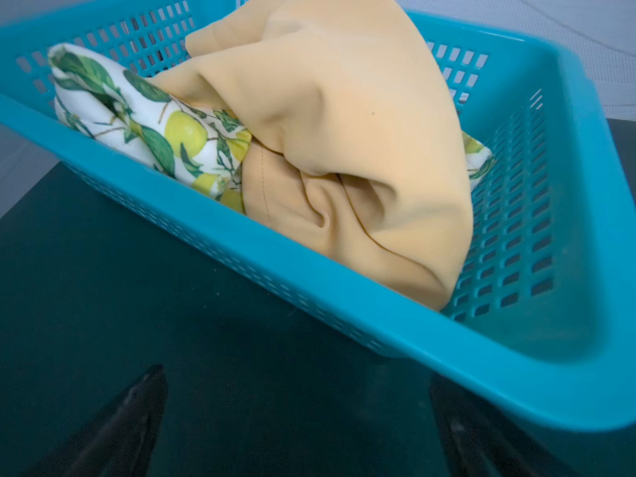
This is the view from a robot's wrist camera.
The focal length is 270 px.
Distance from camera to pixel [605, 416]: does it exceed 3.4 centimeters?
Yes.

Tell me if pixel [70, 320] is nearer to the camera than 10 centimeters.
No.

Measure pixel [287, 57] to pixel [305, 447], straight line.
About 17.7 centimeters, straight-line.

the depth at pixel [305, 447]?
13.5 centimeters or so.

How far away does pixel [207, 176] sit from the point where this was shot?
It's about 12.8 centimeters away.

